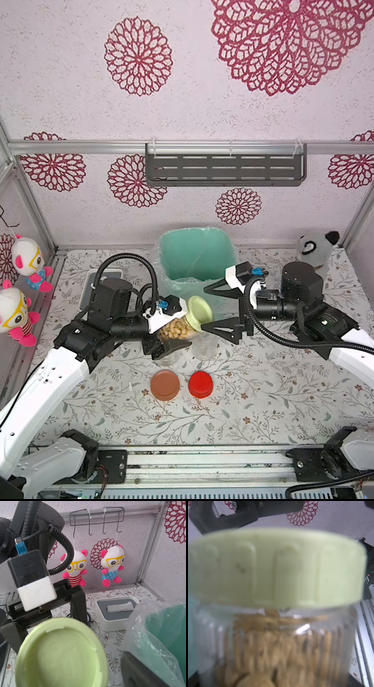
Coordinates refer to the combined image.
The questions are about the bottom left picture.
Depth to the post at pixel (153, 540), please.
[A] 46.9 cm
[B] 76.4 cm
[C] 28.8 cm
B
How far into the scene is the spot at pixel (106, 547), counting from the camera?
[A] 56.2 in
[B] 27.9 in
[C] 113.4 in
B
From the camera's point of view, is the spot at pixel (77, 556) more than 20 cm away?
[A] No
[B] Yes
B
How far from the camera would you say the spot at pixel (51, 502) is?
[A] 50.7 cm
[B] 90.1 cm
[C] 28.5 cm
A
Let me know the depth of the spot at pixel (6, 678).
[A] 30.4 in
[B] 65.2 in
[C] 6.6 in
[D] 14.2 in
D
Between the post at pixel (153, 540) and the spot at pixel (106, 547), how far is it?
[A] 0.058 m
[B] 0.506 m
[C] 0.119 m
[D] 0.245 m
D
